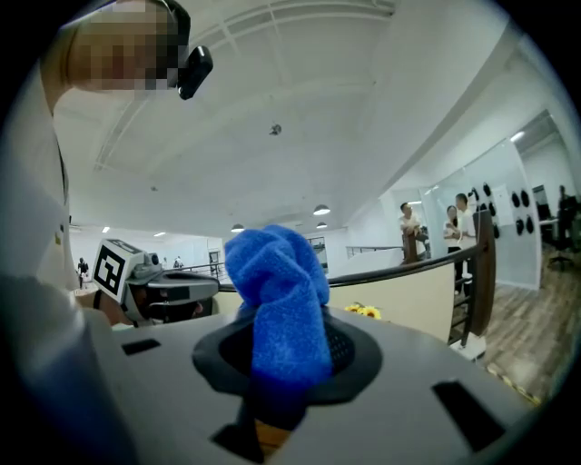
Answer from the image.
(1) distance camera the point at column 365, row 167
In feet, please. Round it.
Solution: approximately 9 ft
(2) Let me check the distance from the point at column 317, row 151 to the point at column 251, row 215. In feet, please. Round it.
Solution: approximately 12 ft
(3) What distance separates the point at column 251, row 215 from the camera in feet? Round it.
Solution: approximately 18 ft
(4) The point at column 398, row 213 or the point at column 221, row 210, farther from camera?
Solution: the point at column 221, row 210
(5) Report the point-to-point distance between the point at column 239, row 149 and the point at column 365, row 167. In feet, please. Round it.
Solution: approximately 10 ft
